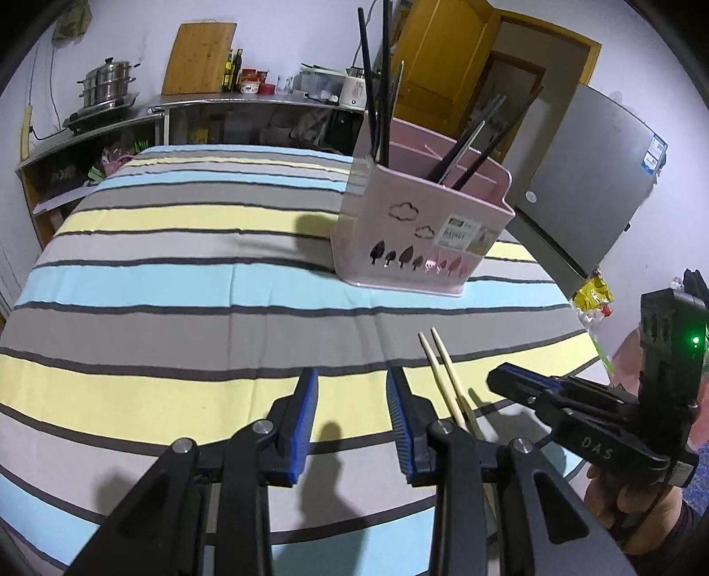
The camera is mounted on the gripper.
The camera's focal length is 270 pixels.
> Where along the depth axis is the steel counter at pixel (x=221, y=102), counting from the camera?
77.3 centimetres
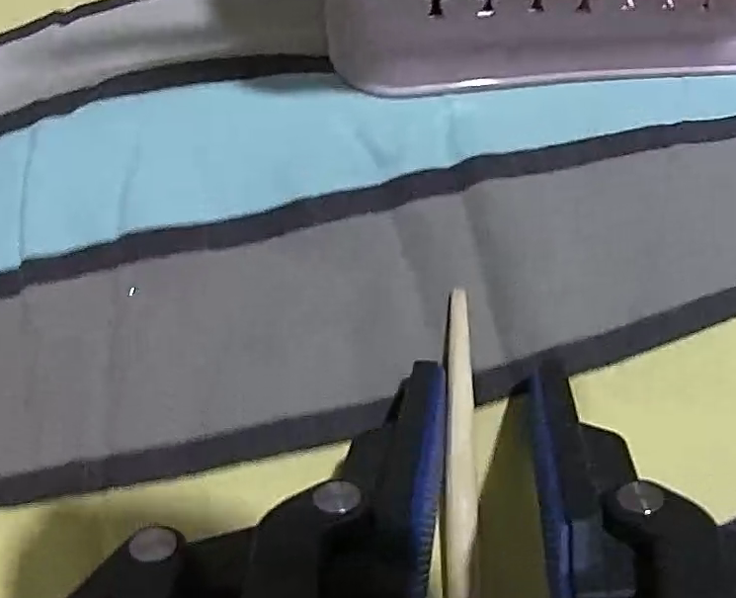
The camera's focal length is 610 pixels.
> Where along the depth axis is the pale chopstick at pixel (x=461, y=433), counting from the camera?
11.8 centimetres
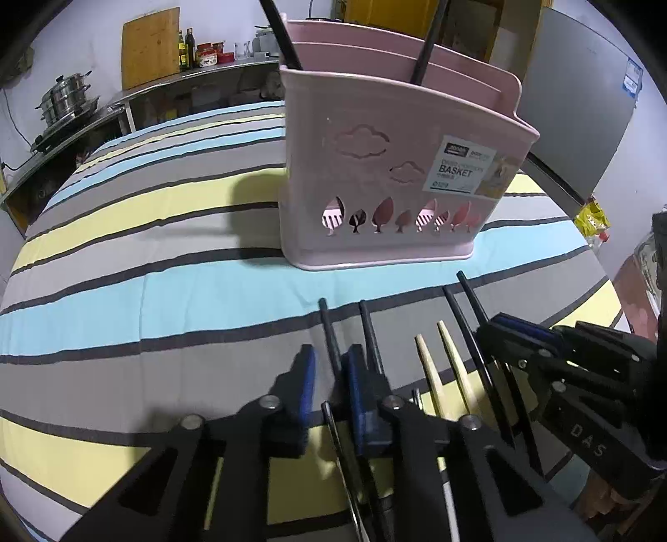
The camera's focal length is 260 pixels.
> Where along the depth axis is the black chopstick at pixel (x=327, y=329), counting from the camera?
13.1 centimetres
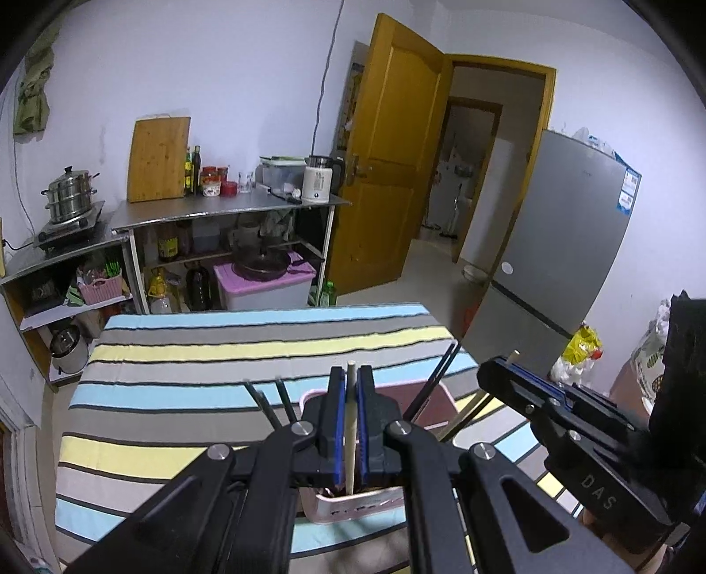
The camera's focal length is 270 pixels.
> Where along the depth axis is the striped counter at pixel (x=220, y=354), counting from the camera?
40.7 centimetres
